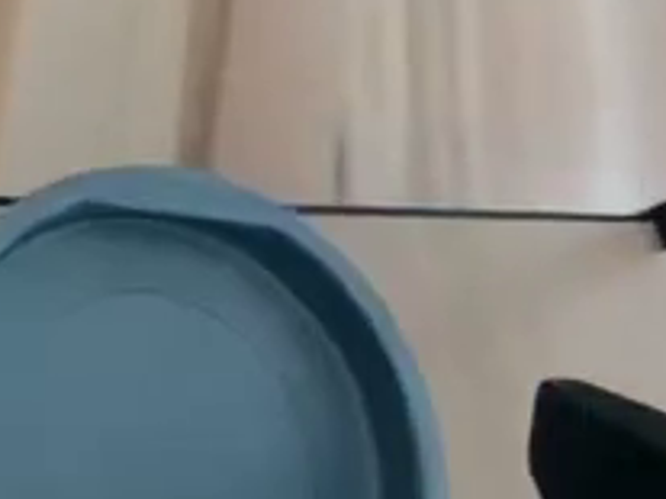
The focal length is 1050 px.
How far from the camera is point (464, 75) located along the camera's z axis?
316 millimetres

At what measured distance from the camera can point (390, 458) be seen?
0.125 metres

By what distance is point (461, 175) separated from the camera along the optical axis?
0.302 meters

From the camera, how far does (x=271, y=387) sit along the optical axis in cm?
12.3

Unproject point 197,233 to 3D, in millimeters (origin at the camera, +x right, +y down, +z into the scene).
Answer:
(-16, -2, 122)

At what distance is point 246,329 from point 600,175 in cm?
23.1

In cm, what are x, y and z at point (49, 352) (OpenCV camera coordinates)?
(-3.0, 1.1, 10.8)

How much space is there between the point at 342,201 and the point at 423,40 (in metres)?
0.065

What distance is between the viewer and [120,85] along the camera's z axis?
0.245 metres

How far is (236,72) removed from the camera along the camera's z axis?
0.877 ft

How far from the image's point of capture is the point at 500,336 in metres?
0.226

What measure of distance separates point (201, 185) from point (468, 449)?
11.1 centimetres

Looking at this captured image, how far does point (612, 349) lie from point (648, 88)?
14.5 cm

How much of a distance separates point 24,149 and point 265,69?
0.244 ft

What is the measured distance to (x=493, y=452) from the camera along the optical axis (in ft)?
0.706

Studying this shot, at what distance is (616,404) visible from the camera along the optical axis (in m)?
0.104

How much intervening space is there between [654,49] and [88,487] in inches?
12.18

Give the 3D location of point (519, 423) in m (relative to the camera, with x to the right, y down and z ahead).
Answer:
(0.035, 0.035, 0.221)
